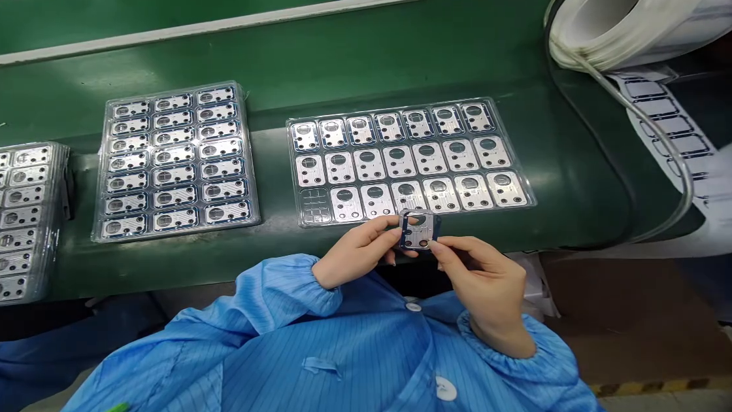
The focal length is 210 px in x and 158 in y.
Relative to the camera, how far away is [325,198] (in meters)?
0.297

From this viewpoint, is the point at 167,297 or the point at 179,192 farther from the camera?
the point at 167,297

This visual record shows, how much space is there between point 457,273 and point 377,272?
184mm

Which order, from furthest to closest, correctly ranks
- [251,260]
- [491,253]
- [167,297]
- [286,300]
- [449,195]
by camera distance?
[167,297], [449,195], [251,260], [491,253], [286,300]

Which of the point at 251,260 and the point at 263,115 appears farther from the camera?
the point at 263,115

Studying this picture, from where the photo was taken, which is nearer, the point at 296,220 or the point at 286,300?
the point at 286,300

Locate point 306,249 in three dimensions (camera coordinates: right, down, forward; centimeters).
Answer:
(-8.2, 7.9, 27.8)

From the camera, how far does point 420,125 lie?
0.340 m

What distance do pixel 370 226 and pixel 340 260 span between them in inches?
2.32

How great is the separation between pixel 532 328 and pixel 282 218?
0.339m

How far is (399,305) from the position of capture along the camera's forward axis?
1.067ft

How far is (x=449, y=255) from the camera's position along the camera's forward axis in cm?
24.4

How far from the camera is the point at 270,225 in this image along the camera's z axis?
27.8 centimetres

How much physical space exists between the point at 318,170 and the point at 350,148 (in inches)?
2.65

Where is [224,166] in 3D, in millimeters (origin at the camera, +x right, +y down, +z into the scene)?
(-208, -78, 270)

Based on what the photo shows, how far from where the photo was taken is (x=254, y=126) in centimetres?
31.2

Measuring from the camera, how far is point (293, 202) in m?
0.284

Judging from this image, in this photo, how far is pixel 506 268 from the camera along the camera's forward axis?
0.228 meters

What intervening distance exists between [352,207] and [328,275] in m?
0.127

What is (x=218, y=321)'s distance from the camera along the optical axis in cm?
20.4

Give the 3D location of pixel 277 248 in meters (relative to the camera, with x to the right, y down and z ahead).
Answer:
(-0.124, 0.078, 0.274)

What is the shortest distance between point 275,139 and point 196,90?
18.6cm

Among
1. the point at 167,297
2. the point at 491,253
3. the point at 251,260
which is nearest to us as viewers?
the point at 491,253
